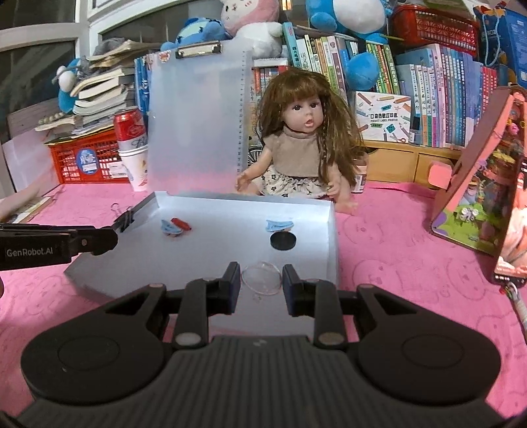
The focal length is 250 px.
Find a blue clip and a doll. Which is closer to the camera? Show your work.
Blue clip: at (279, 225), depth: about 33.9 cm
Doll: at (305, 145), depth: about 39.4 cm
Comparison: 33.9 < 39.4
Closer: blue clip
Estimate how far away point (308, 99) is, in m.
0.349
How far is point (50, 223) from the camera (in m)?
0.388
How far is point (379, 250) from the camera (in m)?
0.295
